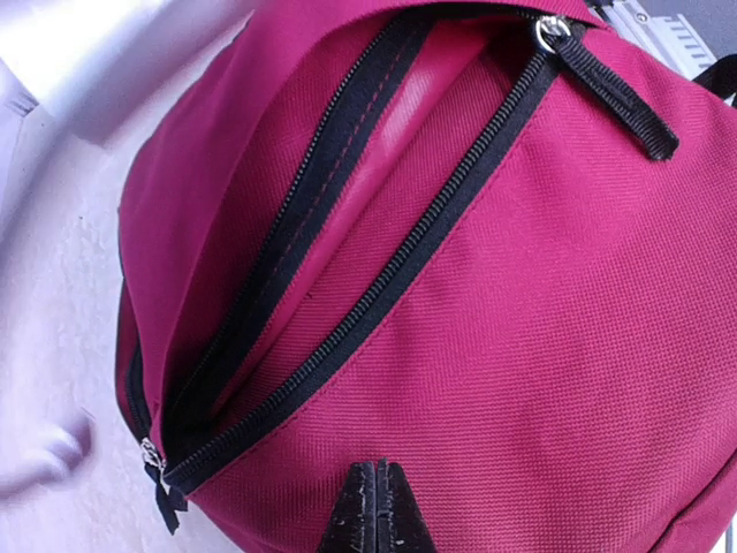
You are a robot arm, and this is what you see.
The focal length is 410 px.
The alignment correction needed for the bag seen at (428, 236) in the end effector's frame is 16 mm right and 47 mm up.
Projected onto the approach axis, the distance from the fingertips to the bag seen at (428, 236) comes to 44 mm.
